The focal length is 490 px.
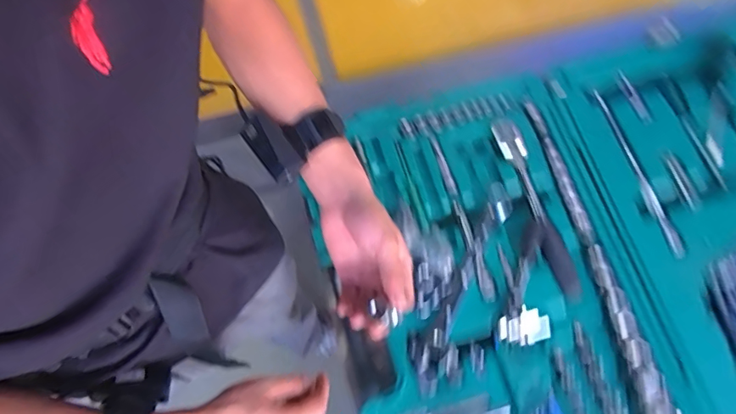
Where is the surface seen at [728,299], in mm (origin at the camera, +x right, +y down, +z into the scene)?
(448, 114, 606)

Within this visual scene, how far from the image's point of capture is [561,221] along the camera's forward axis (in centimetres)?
63.9

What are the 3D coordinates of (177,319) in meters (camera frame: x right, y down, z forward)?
(-0.170, 0.100, 0.436)

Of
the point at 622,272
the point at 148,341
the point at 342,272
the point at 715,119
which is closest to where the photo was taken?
the point at 148,341

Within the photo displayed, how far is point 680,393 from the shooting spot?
1.844ft

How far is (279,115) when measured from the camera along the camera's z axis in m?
0.47

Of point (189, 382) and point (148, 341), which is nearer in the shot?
point (148, 341)

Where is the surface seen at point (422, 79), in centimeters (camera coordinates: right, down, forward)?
(7.8, -18.3, 69.8)

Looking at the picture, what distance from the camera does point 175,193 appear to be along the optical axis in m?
0.36

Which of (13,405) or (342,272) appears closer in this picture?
(13,405)

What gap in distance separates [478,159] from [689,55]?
366 mm

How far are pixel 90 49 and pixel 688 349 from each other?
663 millimetres

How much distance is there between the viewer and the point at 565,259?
24.35 inches

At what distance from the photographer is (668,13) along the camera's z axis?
0.74 meters

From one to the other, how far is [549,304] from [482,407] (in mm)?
152

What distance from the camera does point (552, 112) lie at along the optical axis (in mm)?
689

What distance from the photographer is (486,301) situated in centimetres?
59.9

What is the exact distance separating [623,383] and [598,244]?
16.7 cm

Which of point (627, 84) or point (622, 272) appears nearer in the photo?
point (622, 272)

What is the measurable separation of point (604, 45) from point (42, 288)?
76.7 centimetres

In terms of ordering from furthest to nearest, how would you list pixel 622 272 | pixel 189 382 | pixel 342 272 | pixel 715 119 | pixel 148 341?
pixel 715 119 > pixel 622 272 > pixel 189 382 > pixel 342 272 > pixel 148 341

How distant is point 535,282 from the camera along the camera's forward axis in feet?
2.01

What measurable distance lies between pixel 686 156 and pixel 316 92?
0.52 meters
